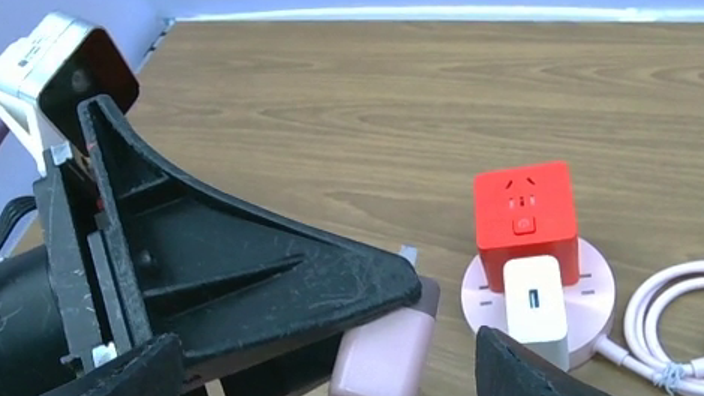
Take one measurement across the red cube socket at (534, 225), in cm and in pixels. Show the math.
Physical span ≈ 5.8 cm
Edges: (477, 231), (575, 222)
Span in the image = √((575 − 477)² + (231 − 222)²) = 98 px
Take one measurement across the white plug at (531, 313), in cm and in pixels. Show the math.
Physical span ≈ 3.2 cm
Edges: (507, 315), (565, 312)
Span in the image = √((565 − 507)² + (315 − 312)²) = 58 px
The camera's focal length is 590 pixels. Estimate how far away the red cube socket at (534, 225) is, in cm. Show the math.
Distance = focal length × physical span ÷ span in the image = 590 × 5.8 ÷ 98 = 34.9 cm
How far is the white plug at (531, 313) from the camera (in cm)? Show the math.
Distance = focal length × physical span ÷ span in the image = 590 × 3.2 ÷ 58 = 32.6 cm
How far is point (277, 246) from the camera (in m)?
0.184
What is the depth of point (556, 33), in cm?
55.2
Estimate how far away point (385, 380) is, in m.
0.175
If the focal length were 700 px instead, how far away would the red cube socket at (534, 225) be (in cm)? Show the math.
Distance = focal length × physical span ÷ span in the image = 700 × 5.8 ÷ 98 = 41.4 cm
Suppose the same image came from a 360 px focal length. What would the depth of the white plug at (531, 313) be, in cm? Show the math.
Distance = focal length × physical span ÷ span in the image = 360 × 3.2 ÷ 58 = 19.9 cm
